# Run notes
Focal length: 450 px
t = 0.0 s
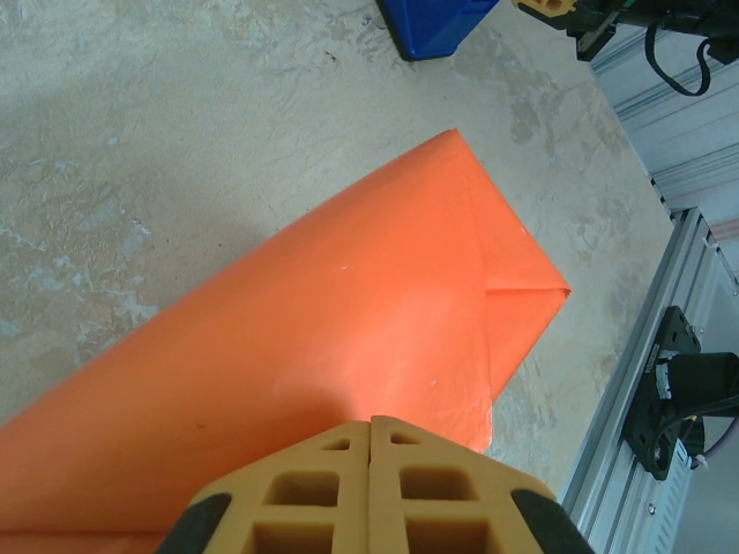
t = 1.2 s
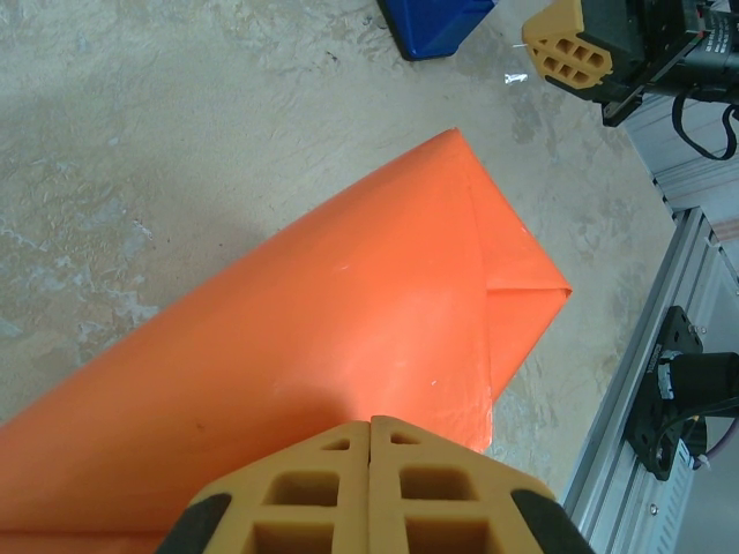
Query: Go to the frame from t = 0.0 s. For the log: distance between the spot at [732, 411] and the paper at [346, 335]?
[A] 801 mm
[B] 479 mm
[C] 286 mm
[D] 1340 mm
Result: [B]
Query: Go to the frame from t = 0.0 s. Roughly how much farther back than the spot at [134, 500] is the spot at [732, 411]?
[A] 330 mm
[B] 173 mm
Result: [A]
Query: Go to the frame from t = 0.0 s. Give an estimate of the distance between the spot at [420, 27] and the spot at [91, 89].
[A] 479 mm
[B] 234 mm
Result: [B]
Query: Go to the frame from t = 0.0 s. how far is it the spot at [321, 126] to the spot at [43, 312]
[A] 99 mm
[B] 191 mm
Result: [B]
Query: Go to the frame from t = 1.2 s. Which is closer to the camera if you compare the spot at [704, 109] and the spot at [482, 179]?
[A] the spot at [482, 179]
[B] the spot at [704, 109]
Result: [A]
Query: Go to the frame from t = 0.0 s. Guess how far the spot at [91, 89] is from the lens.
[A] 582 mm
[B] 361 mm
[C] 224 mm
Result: [C]
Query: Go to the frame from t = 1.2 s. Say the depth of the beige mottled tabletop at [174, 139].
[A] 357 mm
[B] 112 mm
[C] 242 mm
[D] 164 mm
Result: [C]
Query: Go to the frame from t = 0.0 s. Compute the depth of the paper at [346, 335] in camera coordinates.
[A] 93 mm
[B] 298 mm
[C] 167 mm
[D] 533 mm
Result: [A]
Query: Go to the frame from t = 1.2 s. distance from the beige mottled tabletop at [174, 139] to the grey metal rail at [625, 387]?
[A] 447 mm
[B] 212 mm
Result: [A]
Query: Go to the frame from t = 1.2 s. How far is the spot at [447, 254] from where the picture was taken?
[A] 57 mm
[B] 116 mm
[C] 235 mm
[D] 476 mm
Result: [B]
